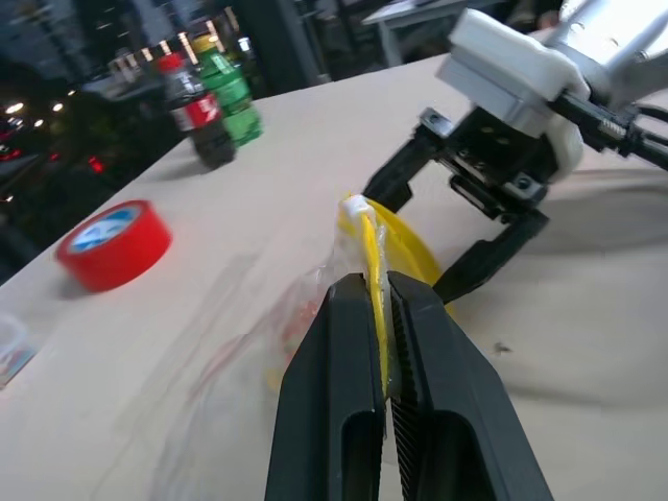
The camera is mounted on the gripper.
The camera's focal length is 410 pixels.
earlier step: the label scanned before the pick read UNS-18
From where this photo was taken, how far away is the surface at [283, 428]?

0.061 metres

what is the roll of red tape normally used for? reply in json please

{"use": "sticking or sealing things together"}

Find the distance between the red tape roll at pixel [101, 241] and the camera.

0.393 metres

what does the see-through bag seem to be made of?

it looks like it's made of thin clear plastic.

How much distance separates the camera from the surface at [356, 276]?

0.093 metres

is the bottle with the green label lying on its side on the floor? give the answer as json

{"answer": "no"}

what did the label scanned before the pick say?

the scanned label said UNS-18.

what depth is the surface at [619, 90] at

0.183 metres

